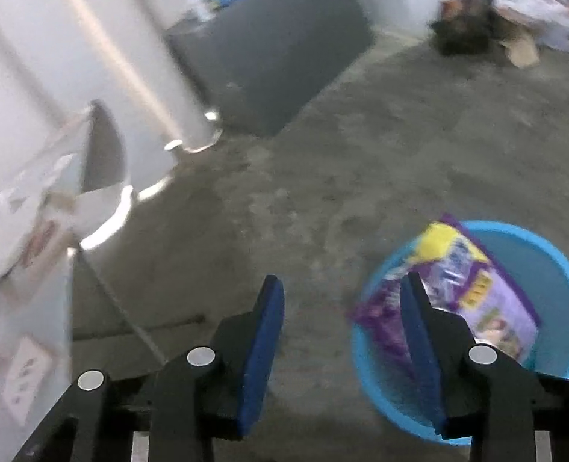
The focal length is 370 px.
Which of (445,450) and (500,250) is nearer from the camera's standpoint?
(500,250)

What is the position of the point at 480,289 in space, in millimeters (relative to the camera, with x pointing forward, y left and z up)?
(354, -206, -67)

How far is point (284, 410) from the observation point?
1.984 ft

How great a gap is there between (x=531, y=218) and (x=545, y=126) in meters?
0.257

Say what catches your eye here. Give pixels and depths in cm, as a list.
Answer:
- purple snack bag [489, 305]: 35.1 cm
- blue bin [562, 282]: 31.3 cm
- grey cabinet [272, 41]: 93.5 cm

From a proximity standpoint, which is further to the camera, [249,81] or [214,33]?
[249,81]

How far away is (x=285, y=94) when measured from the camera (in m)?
1.041

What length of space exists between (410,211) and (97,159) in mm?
572

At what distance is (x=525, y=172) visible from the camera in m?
0.620

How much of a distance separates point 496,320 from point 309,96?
0.918 metres

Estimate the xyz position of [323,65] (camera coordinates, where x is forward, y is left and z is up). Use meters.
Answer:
(1.069, -0.109, 0.511)

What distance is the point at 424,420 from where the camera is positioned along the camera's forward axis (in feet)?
1.031

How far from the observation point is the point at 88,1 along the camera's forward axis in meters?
0.836

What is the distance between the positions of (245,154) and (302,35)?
0.393 metres

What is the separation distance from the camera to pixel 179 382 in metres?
0.071

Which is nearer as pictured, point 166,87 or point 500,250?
point 500,250

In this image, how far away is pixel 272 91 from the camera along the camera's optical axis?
1011 mm

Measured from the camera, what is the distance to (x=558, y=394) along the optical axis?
0.058m
